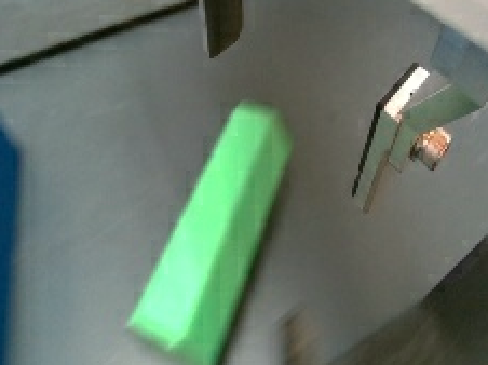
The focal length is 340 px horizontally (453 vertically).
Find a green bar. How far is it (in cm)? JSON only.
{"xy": [188, 305], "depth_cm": 13.5}
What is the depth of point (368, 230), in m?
0.190
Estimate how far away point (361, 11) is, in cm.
29.1
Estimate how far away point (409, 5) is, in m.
0.294
